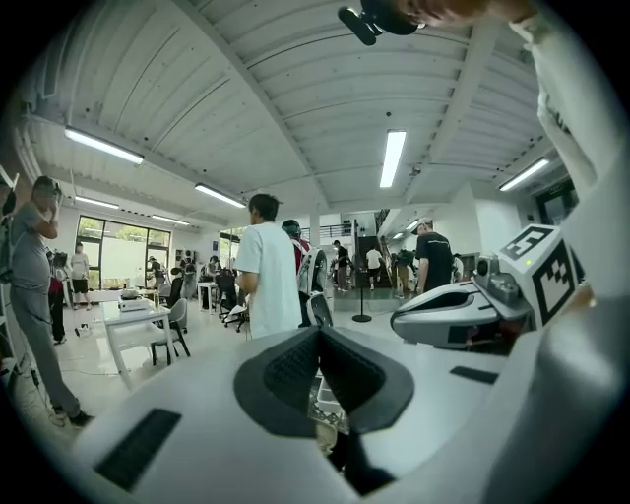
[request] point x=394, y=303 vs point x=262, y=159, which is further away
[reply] point x=394, y=303
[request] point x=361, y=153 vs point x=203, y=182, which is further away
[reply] point x=203, y=182
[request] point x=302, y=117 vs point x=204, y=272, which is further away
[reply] point x=204, y=272
